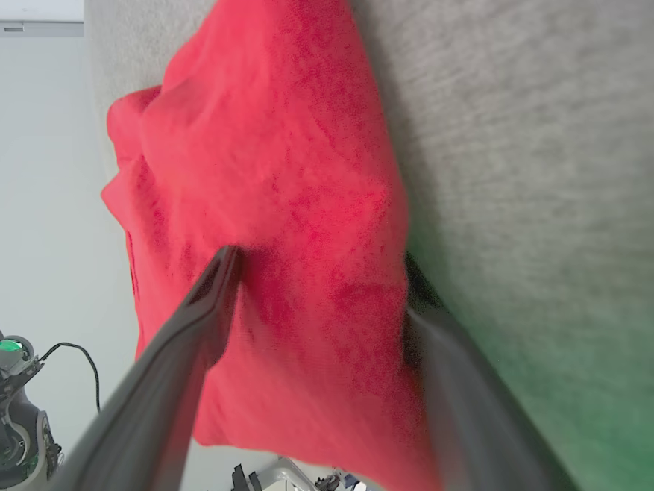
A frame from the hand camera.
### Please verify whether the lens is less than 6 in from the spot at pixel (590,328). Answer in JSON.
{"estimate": true}

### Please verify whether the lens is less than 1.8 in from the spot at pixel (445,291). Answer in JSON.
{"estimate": false}

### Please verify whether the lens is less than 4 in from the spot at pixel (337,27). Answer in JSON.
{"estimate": true}

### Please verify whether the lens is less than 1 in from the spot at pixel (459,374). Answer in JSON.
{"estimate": false}

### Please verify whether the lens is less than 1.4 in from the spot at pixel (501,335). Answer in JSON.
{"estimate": false}

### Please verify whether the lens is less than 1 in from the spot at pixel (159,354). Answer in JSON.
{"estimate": false}

